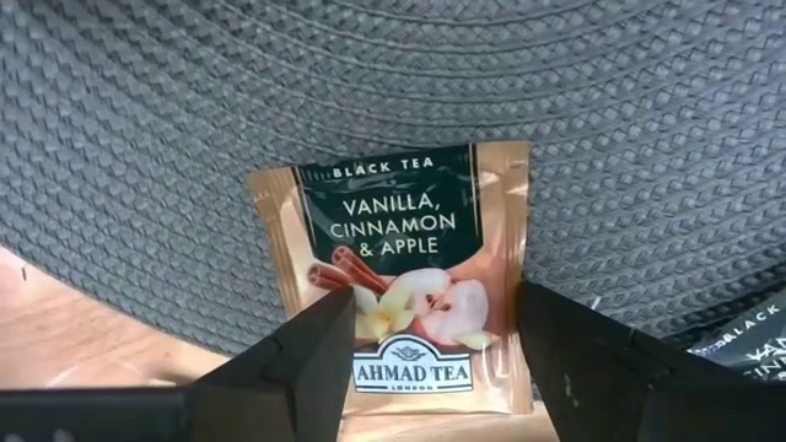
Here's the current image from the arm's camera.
Q1. How far from the tips of my gripper is the white-and-green tea packet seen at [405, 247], in m? No need to be exact.
A1. 0.02 m away.

